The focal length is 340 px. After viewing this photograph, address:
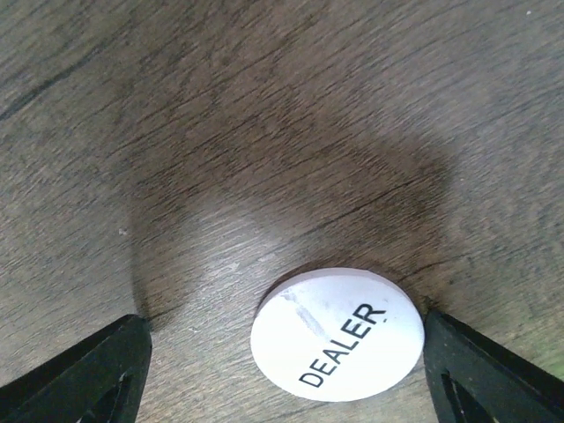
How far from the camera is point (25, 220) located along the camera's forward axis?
85 mm

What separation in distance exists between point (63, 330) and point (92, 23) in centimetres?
8.5

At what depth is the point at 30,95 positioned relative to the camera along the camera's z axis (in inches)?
2.83

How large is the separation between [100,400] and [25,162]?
58 millimetres

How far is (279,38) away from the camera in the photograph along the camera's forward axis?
65mm

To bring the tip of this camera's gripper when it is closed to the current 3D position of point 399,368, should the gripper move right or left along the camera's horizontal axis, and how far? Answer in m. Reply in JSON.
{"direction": "right", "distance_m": 0.032}

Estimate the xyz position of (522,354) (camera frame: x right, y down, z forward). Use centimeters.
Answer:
(7.0, 4.1, 9.8)

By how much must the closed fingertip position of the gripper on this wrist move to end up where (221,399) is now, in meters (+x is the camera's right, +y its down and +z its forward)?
(-0.021, 0.027, 0.017)

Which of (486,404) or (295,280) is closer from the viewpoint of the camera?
(486,404)

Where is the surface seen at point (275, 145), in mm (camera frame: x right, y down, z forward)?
(-1, -14, 75)

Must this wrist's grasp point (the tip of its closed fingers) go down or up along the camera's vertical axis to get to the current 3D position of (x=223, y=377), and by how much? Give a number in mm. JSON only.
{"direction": "down", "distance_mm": 18}

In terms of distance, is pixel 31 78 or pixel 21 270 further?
pixel 21 270

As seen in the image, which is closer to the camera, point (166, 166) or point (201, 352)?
point (166, 166)

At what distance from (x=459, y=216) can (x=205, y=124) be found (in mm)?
61

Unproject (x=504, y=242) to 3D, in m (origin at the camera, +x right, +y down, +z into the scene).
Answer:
(0.054, 0.008, 0.082)

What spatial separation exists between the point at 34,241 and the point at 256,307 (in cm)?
6.0

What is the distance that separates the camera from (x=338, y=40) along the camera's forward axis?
0.065m

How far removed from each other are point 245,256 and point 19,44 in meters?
0.065

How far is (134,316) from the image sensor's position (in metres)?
0.087

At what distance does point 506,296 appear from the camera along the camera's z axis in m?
0.089

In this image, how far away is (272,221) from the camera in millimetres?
83

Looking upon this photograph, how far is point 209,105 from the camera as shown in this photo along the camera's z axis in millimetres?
71

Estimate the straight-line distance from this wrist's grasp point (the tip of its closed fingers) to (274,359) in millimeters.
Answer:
8

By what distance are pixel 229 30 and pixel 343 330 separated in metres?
0.075

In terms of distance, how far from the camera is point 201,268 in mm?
89
